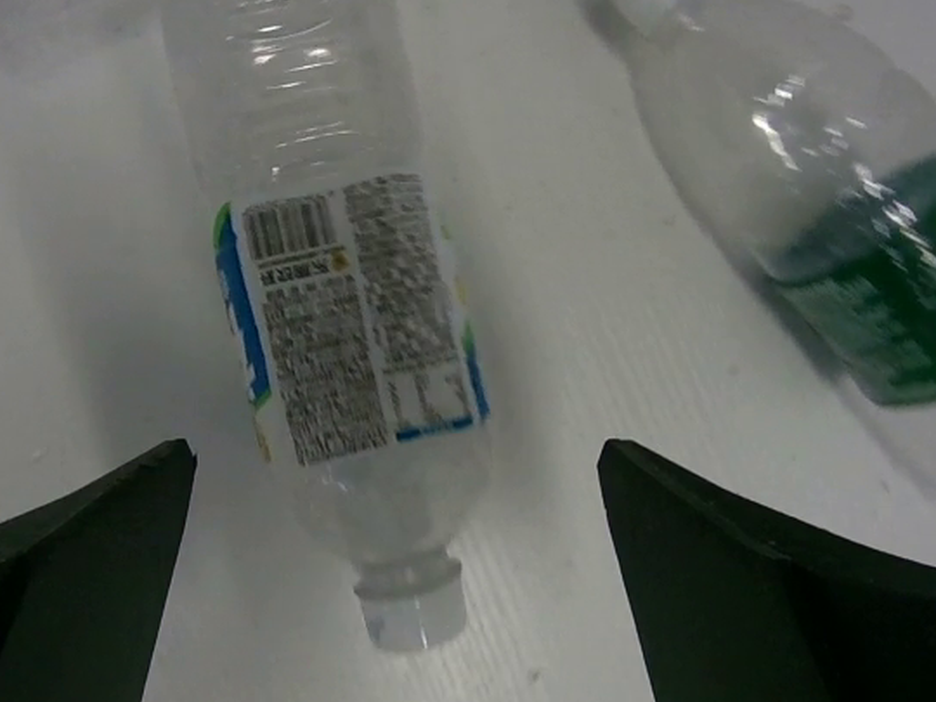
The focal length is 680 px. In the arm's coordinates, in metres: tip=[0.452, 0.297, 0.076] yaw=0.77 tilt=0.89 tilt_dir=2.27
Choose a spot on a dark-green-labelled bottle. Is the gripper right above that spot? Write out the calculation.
Dark-green-labelled bottle: at (827, 160)
Where the gripper would land: (386, 453)
Offset right in the image ≈ 0.137 m
Offset up in the image ≈ 0.086 m
Image right, in the arm's axes = (cos(yaw), sin(yaw)) = (cos(0.77), sin(0.77)) = (0.718, 0.696)
Image up, in the arm's axes = (-sin(yaw), cos(yaw)) = (-0.696, 0.718)
Move = offset right * image right + offset up * image up = 0.137 * (0.718, 0.696) + 0.086 * (-0.696, 0.718) = (0.039, 0.157) m
New position = tip + move = (0.452, 0.297) + (0.039, 0.157) = (0.491, 0.454) m
Distance to move = sqrt(0.039^2 + 0.157^2) = 0.162 m
Lined up (within 0.02 m)? 0.162 >= 0.02, so no
